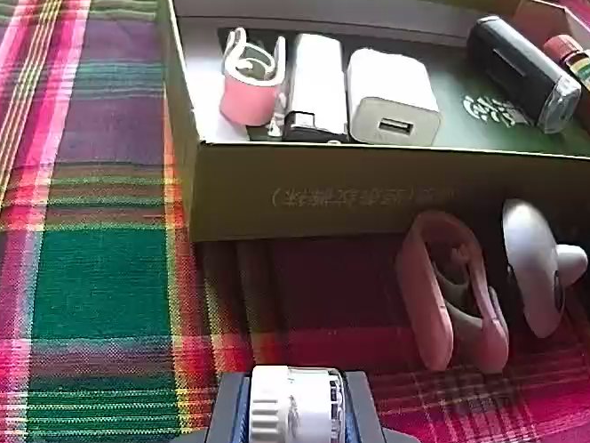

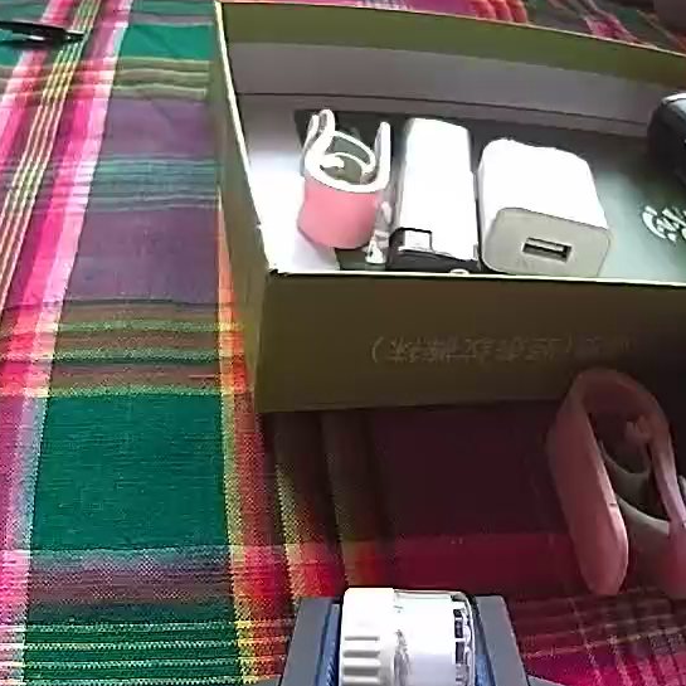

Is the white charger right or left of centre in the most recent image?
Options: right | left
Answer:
right
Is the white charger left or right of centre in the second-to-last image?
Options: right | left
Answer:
right
